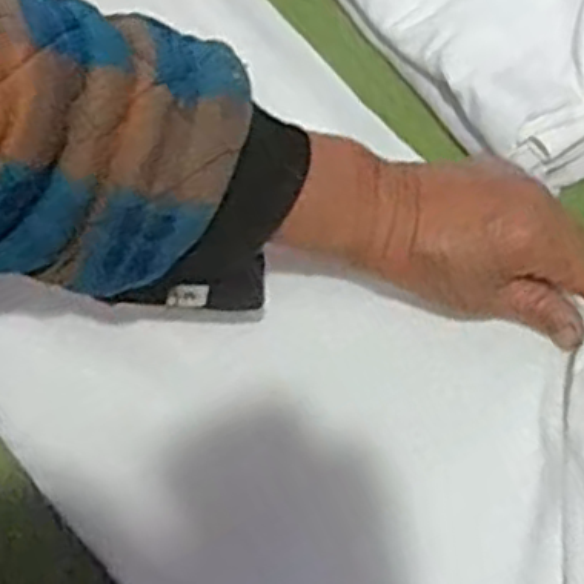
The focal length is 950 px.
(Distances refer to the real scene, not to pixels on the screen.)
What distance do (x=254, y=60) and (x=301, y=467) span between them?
234 millimetres

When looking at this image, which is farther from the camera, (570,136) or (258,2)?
(258,2)

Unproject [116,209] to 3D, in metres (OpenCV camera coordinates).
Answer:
(-0.058, -0.029, 0.332)

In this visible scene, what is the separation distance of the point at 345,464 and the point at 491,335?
0.284 feet

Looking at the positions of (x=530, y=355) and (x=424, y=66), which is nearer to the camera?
(x=530, y=355)

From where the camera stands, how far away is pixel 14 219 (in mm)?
328

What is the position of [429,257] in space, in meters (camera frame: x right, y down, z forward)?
(0.057, -0.014, 0.393)

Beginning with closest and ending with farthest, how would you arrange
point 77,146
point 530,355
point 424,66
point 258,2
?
1. point 77,146
2. point 530,355
3. point 424,66
4. point 258,2

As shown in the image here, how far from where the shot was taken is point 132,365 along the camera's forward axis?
1.523ft

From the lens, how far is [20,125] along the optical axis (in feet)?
1.00

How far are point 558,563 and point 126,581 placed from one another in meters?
0.18

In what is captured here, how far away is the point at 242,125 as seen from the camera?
341 millimetres

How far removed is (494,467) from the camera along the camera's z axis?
0.42 m

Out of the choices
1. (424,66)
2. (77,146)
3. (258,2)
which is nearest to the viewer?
(77,146)

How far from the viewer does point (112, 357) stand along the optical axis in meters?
0.47

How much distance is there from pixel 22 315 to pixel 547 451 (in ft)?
0.83

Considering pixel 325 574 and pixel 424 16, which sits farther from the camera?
pixel 424 16

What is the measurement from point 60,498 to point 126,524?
0.03m

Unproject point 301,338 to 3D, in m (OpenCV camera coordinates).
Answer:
(0.006, 0.021, 0.453)

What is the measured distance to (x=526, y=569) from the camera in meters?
0.41

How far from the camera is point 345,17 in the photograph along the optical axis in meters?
0.53

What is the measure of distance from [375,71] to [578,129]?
0.402 feet

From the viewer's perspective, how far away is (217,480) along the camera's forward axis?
1.464ft
